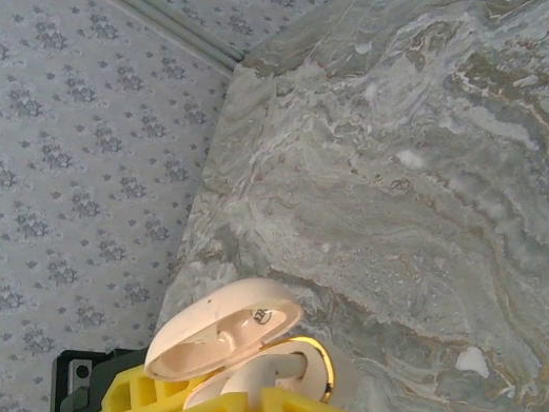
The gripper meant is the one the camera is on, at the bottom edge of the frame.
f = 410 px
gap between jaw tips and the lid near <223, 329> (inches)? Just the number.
1.1
